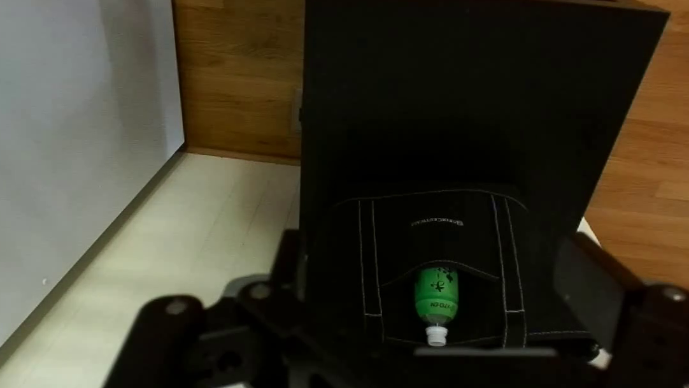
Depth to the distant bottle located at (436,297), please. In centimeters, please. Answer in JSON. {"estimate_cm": 68.0}
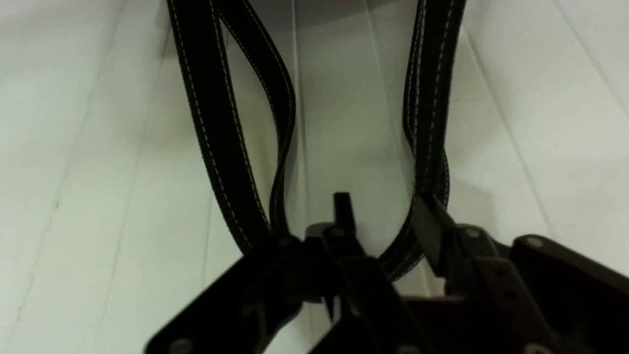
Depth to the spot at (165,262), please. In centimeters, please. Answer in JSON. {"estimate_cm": 29.6}
